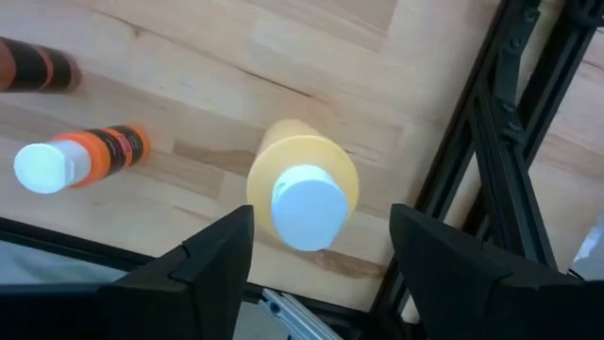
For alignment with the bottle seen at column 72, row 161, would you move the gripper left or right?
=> left
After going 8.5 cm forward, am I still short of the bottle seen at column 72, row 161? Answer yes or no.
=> No
